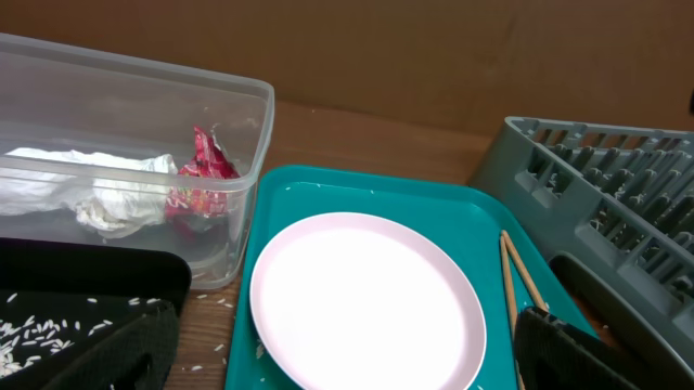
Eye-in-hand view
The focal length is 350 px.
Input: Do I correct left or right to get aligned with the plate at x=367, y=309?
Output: Right.
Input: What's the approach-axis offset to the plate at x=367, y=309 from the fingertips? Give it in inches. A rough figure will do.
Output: Approx. 6 in.
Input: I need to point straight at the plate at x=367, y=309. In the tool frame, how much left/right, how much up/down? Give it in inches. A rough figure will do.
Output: Aligning the claw with the plate at x=367, y=309 in gripper coordinates takes 1 in to the right and 5 in down.
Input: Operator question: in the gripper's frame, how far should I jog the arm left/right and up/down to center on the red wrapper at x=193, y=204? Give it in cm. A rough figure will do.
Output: It's 10 cm to the left and 3 cm down in the gripper's frame.
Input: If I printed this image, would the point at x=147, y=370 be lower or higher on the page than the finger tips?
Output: The point at x=147, y=370 is lower in the image.
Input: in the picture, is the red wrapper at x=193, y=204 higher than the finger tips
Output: Yes.
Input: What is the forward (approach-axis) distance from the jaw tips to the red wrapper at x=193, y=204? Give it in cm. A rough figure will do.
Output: 13 cm in the pointing direction.
